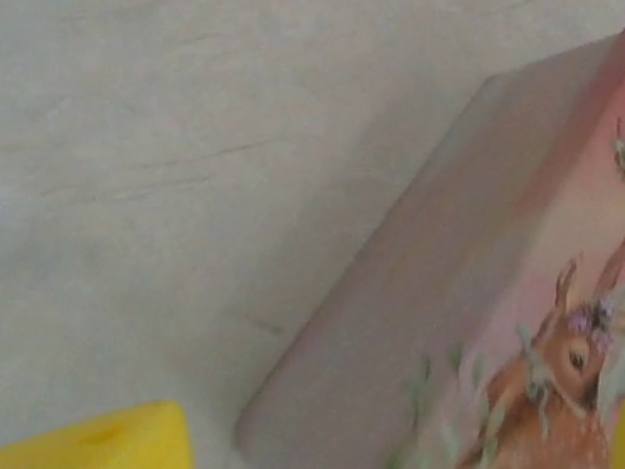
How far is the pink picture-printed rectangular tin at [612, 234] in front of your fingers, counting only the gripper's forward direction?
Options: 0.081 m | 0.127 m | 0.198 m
0.081 m
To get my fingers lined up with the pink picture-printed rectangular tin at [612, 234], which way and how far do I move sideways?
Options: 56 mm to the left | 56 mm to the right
56 mm to the right
